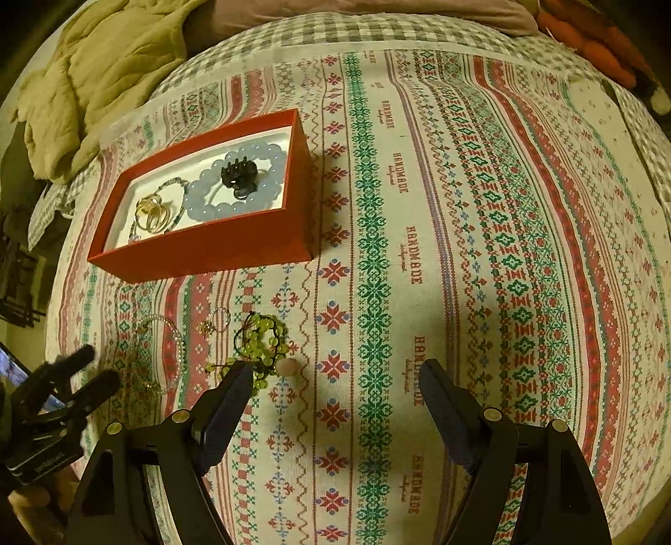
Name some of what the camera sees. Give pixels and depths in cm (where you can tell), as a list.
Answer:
- patterned cloth (461, 251): 14.6 cm
- olive blanket (105, 71)
- checked bed sheet (335, 33)
- lit screen (13, 372)
- red box (209, 251): 14.3 cm
- thin chain (180, 349)

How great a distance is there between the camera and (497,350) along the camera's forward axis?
0.13 m

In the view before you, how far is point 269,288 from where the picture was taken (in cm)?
16.3

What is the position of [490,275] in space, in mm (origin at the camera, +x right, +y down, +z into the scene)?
(95, -12, 139)

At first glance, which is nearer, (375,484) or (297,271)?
(375,484)

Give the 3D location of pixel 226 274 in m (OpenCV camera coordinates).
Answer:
(-0.078, -0.015, 0.172)

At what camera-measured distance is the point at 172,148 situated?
0.15 m

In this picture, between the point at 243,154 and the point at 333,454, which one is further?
the point at 243,154

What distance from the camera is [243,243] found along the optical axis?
139mm

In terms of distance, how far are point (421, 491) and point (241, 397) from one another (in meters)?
0.12

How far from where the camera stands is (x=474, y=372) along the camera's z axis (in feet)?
0.42

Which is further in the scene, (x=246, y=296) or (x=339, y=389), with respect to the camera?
(x=246, y=296)

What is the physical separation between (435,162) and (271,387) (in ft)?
0.65

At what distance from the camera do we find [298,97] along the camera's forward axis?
229 mm

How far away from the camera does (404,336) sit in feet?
0.46

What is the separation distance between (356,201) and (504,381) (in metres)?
0.15

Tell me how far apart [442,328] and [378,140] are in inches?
6.19

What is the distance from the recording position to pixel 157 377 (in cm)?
15.8
